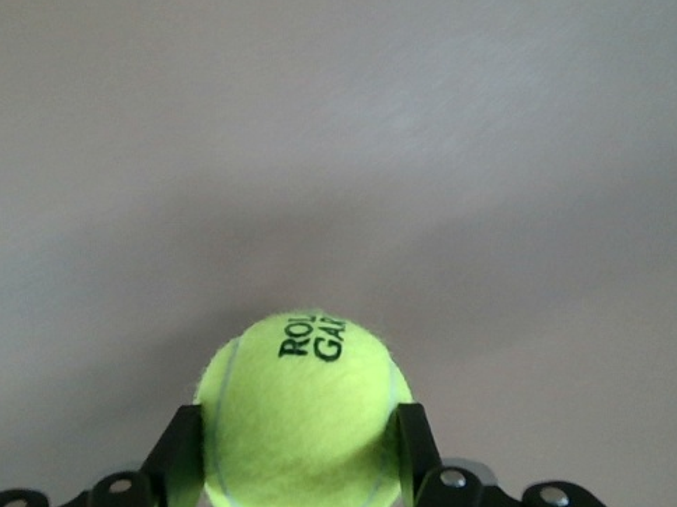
> Farther one, the point at <91, 165> or the ball at <301, 433>?
the point at <91, 165>
> From where the camera sits, does the point at <404, 233> lie nearer than the point at <274, 330>?
nope
> I want to know how far the point at <196, 87> is from the camera.
9.4 inches
> Check whether the distance from the camera to the point at <297, 214> is below 6 inches.
nope
